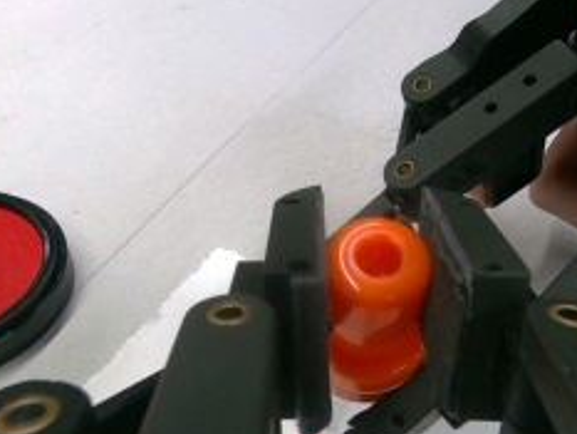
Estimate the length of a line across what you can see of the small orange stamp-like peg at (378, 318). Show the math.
Real size ~ 3.5 cm
Opposite edges: (378, 219), (378, 393)
Size in pixels = 393 - 219 = 174 px
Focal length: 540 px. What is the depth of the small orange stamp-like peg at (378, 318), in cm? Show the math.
Depth = focal length * real size / size in pixels = 540 * 3.5 / 174 = 10.9 cm
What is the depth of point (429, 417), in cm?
10.9
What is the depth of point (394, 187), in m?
0.12
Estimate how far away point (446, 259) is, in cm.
9.2
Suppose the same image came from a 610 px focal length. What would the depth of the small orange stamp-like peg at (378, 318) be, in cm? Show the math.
Depth = focal length * real size / size in pixels = 610 * 3.5 / 174 = 12.3 cm
